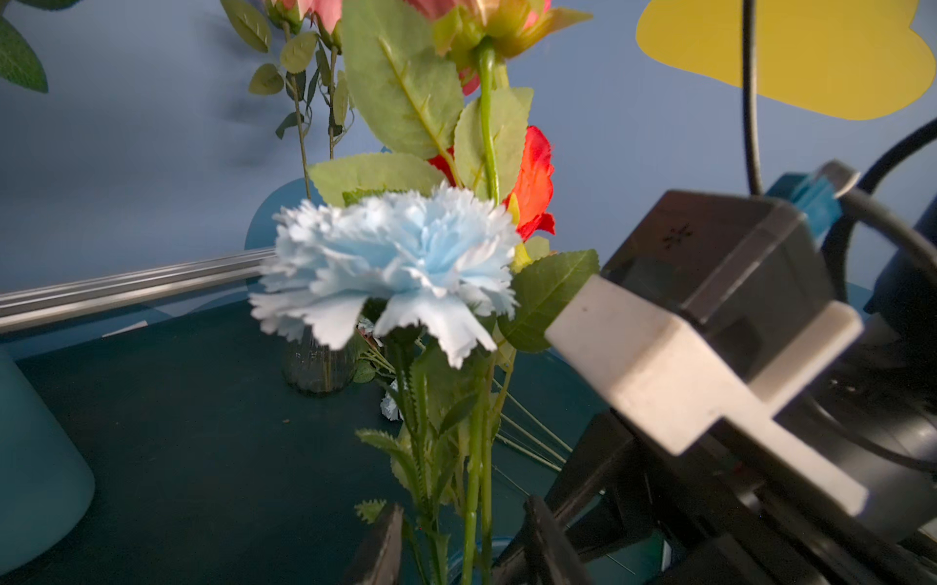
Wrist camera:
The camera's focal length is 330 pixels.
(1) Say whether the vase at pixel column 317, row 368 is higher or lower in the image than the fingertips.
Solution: The vase at pixel column 317, row 368 is higher in the image.
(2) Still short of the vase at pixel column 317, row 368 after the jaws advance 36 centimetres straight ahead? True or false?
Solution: False.
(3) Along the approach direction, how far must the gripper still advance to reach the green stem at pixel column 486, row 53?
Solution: About 0.086 metres.
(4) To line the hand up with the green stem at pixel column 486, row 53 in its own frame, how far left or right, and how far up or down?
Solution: It's 0.009 metres to the right and 0.114 metres up in the gripper's frame.
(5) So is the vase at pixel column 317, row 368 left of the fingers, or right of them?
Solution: Left for the vase at pixel column 317, row 368.
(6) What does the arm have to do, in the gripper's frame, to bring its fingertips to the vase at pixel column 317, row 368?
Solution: In the end effector's own frame, reaching the vase at pixel column 317, row 368 takes a move of 0.185 metres to the left, 0.160 metres down and 0.282 metres forward.
